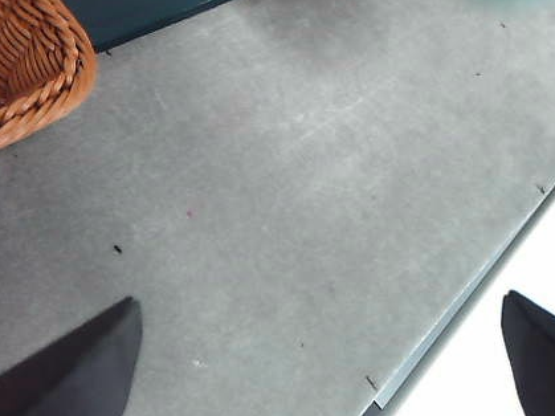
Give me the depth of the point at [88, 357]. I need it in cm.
Close to 10.3 cm.
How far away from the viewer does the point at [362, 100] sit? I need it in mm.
I'd say 425 mm.
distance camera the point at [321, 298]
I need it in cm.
It's roughly 35.8 cm from the lens.
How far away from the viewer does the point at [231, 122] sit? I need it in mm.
378 mm or so.
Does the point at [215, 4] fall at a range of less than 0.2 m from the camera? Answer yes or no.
no
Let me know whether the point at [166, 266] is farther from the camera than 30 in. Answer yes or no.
no
